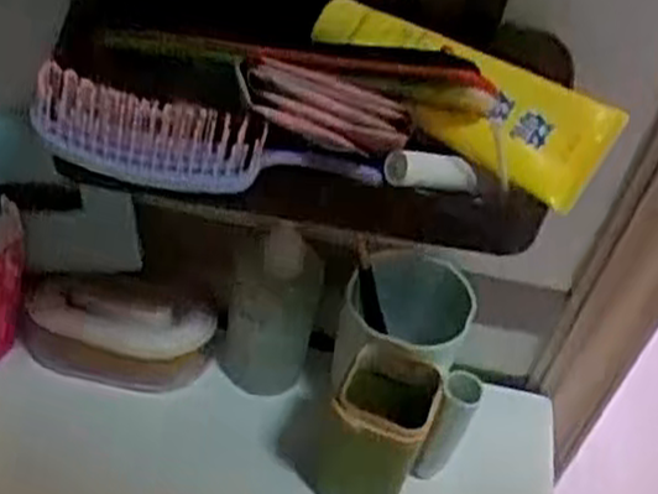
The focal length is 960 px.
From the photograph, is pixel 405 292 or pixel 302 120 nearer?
pixel 302 120

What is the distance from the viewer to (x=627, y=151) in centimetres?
55.1

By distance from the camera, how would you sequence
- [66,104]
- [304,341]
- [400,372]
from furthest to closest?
1. [304,341]
2. [400,372]
3. [66,104]

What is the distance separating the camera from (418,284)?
0.639m

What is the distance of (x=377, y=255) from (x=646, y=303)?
17.9cm

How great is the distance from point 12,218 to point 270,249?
174 millimetres

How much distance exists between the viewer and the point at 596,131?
18.43 inches

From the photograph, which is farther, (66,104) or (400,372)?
(400,372)

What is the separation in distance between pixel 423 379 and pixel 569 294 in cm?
11.7

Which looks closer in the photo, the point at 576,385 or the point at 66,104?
the point at 66,104

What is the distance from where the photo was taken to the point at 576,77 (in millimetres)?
511

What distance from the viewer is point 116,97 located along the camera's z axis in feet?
1.475

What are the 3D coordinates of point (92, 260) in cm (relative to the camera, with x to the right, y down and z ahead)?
(-16.1, 0.9, 64.4)

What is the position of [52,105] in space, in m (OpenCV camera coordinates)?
(-0.126, -0.064, 0.434)

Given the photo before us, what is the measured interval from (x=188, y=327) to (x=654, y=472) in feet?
4.252

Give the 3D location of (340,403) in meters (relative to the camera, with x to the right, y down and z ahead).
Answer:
(0.007, 0.091, 0.564)

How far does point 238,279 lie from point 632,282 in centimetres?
25.0

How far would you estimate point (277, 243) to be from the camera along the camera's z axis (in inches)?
23.58

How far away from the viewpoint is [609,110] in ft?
1.534

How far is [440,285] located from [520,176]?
7.09 inches

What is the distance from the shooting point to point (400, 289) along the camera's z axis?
64.2 cm

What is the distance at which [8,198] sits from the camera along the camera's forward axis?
0.624 meters

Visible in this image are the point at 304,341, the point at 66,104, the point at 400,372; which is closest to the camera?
the point at 66,104
